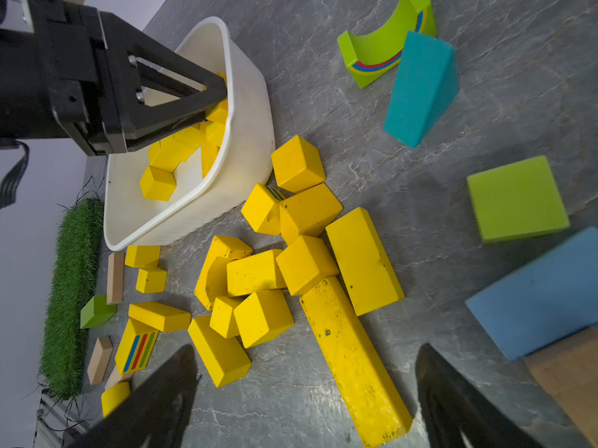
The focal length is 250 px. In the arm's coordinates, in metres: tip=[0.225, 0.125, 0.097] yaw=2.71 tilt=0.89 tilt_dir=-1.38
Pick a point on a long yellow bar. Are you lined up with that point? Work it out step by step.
Long yellow bar: at (354, 372)
Going straight down, the gripper lands at: (382, 326)
Error right in the picture ≈ -0.015 m
Error up in the picture ≈ -0.025 m
Picture right, in the arm's axes = (cos(yaw), sin(yaw)) = (cos(2.71), sin(2.71)) = (-0.908, 0.418)
Picture up, in the arm's axes = (-sin(yaw), cos(yaw)) = (-0.418, -0.908)
Move = error right × picture right + error up × picture up = -0.015 × (-0.908, 0.418) + (-0.025) × (-0.418, -0.908) = (0.024, 0.016) m
Target = tip + move = (0.225, 0.125) + (0.024, 0.016) = (0.249, 0.141) m
Length of the move = √(0.024² + 0.016²) = 0.029 m
Lined up (within 0.02 m)? 0.029 ≥ 0.02, so no
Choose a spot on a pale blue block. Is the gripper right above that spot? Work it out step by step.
Pale blue block: at (563, 291)
Going straight down, the gripper lands at: (382, 326)
Error right in the picture ≈ 0.086 m
Error up in the picture ≈ 0.024 m
Picture right, in the arm's axes = (cos(yaw), sin(yaw)) = (cos(2.71), sin(2.71)) = (-0.908, 0.418)
Picture up, in the arm's axes = (-sin(yaw), cos(yaw)) = (-0.418, -0.908)
Move = error right × picture right + error up × picture up = 0.086 × (-0.908, 0.418) + 0.024 × (-0.418, -0.908) = (-0.088, 0.014) m
Target = tip + move = (0.225, 0.125) + (-0.088, 0.014) = (0.137, 0.139) m
Length of the move = √((-0.088)² + 0.014²) = 0.089 m
Lined up (within 0.02 m)? 0.089 ≥ 0.02, so no
